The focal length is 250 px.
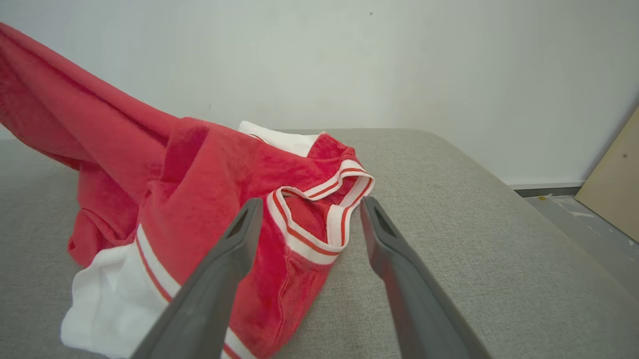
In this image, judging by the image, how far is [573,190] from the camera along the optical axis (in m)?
0.863

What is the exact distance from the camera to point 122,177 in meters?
0.212

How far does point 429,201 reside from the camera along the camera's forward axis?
11.22 inches

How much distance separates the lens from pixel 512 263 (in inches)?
8.66

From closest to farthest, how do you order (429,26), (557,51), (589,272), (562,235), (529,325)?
(529,325) → (589,272) → (562,235) → (429,26) → (557,51)

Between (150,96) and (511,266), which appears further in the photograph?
(150,96)

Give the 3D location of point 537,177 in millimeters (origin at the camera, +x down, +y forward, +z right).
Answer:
(-72, 837, 776)

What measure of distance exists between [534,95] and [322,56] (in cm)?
62.4

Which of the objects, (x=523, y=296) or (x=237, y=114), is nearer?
(x=523, y=296)

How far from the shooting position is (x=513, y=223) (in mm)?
267

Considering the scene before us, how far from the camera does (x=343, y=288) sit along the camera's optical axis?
0.194 metres

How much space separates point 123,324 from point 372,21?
663mm

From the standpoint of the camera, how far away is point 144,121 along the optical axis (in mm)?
220

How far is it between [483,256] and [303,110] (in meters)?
0.529

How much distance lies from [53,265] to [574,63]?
3.677ft

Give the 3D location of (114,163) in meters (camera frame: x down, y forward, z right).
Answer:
(-0.031, 0.214, -0.186)

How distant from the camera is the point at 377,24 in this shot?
21.36 inches
